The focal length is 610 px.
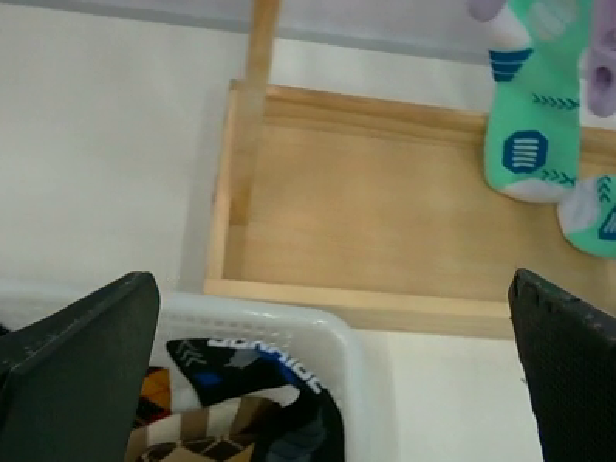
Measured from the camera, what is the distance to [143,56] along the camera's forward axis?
2.221 feet

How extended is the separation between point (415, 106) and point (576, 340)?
1.811 feet

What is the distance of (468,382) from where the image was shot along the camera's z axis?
0.550m

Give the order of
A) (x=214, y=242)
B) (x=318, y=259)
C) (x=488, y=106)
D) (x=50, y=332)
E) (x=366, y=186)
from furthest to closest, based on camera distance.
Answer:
(x=488, y=106)
(x=366, y=186)
(x=318, y=259)
(x=214, y=242)
(x=50, y=332)

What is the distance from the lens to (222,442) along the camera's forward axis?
16.89 inches

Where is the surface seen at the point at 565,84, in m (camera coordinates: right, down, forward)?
(0.254, -0.144, 0.583)

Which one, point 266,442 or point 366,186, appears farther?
point 366,186

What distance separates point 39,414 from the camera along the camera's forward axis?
0.095m

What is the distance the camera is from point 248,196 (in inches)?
21.58

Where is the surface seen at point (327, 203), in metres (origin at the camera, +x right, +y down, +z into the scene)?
(0.020, -0.028, 0.614)

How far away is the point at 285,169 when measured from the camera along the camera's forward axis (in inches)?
24.65

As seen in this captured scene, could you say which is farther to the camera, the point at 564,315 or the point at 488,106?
the point at 488,106

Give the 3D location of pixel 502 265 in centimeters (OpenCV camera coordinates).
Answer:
(19.8, 3.5, 61.1)

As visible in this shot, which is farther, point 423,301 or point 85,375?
point 423,301

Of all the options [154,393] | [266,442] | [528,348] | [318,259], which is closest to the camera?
[528,348]

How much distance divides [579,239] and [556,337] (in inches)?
22.05

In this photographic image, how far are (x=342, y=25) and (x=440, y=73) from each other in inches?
5.30

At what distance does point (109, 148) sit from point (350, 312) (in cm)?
29.7

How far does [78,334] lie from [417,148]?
59.2 cm

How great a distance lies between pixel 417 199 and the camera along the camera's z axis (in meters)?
0.634

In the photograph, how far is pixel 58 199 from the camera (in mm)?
577

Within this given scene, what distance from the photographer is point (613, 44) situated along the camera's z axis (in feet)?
0.761

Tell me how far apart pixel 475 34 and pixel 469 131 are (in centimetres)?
16.5
